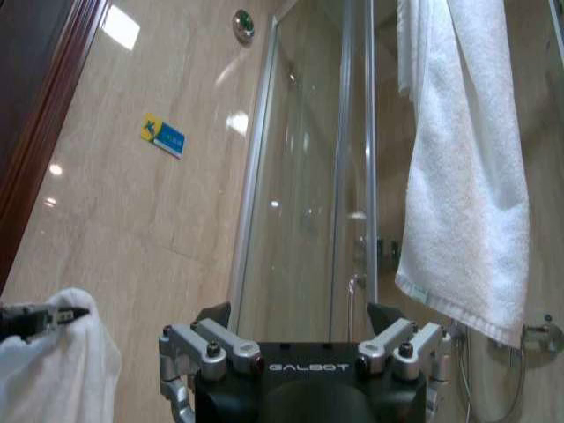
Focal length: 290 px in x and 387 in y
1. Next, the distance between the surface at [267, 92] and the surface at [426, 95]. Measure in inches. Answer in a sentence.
The actual distance between the surface at [267, 92] and the surface at [426, 95] is close to 26.4 inches.
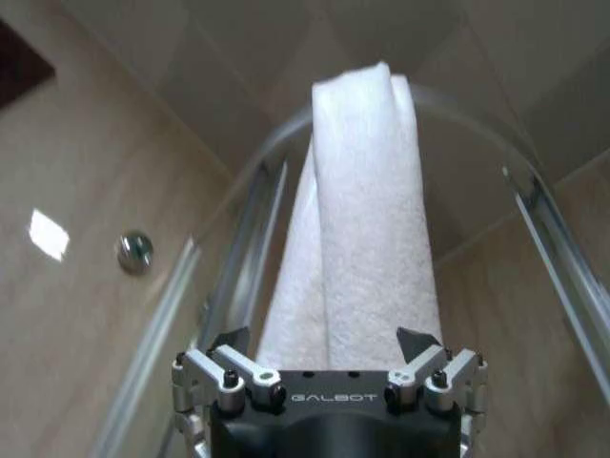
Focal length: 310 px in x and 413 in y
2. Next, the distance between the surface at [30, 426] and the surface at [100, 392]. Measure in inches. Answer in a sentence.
The actual distance between the surface at [30, 426] and the surface at [100, 392] is close to 4.7 inches.
